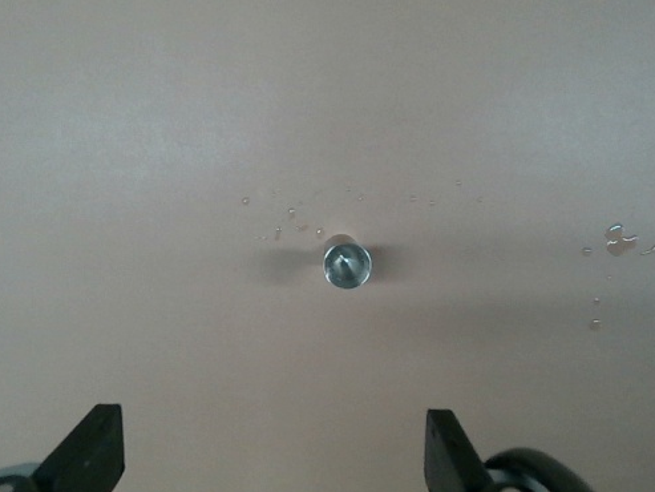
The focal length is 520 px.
Prompt: What distance is point (590, 273) from the camera at (centimetres)?
Response: 64.2 centimetres.

Prompt: Check whether the camera can see a metal jigger.
Response: Yes.

